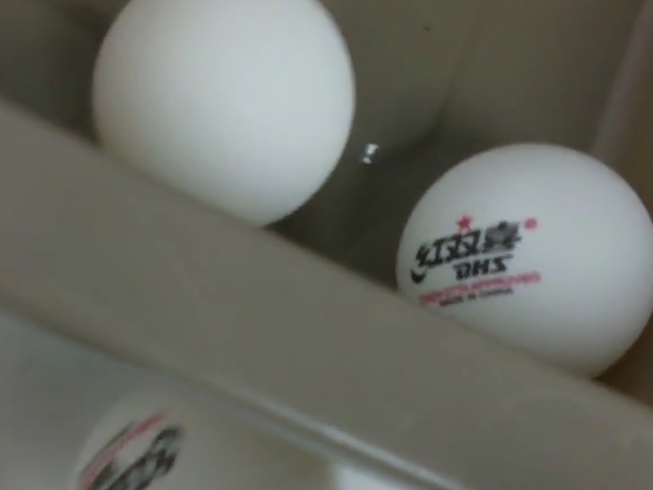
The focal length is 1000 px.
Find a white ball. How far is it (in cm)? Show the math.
Position in the image: (221, 86)
Opposite edges: (113, 26), (347, 137)
Size in the image = sqrt((347 - 113)^2 + (137 - 26)^2) = 259 px
Real size ≈ 3.8 cm
Depth = focal length * real size / size in the image = 1000 * 3.8 / 259 = 14.7 cm
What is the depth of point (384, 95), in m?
0.191
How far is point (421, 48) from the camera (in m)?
0.194
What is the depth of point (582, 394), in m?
0.088
